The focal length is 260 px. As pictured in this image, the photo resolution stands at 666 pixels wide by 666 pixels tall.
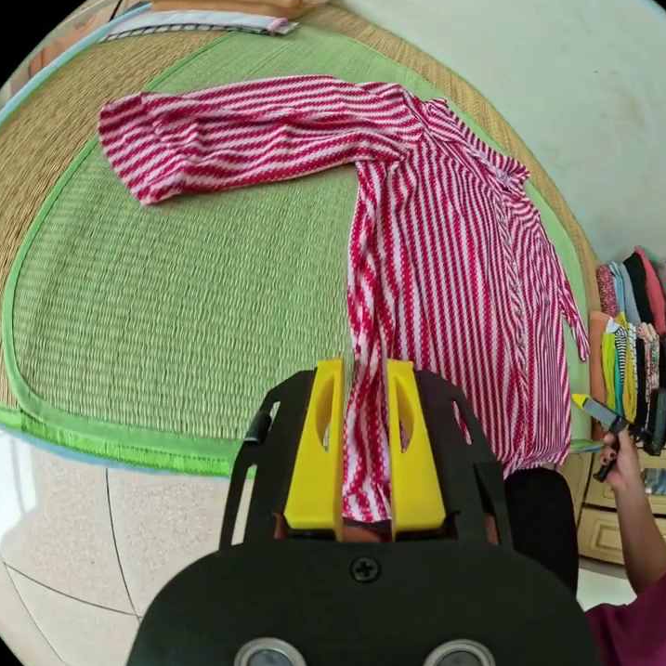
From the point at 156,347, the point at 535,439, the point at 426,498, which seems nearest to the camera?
the point at 426,498

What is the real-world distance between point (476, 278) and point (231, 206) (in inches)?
13.25

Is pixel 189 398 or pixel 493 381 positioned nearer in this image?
pixel 189 398

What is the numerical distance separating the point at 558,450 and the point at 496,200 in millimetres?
601

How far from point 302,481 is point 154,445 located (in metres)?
0.17

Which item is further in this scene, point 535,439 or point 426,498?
point 535,439

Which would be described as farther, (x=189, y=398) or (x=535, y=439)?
(x=535, y=439)

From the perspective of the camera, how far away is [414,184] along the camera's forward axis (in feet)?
1.06

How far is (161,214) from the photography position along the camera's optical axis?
20.2cm

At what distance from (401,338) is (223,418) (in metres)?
0.20

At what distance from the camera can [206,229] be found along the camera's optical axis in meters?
0.22

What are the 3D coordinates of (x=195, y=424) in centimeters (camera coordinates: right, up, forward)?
(-10.8, -6.6, 17.9)

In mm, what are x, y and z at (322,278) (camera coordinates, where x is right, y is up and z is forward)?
(-11, 54, 256)

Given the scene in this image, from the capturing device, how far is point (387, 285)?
0.28 m

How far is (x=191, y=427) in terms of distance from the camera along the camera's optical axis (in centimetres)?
17.7

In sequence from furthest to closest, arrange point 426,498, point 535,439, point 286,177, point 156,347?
point 535,439 > point 286,177 > point 156,347 > point 426,498

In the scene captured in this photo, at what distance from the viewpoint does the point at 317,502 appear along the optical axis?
0.200ft

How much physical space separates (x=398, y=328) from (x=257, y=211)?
19.0cm

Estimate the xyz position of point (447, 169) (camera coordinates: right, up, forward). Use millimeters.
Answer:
(179, 282, 369)

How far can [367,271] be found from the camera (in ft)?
0.87

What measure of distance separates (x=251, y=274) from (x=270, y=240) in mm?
42

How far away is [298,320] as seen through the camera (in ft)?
0.78

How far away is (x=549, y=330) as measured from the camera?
482 mm
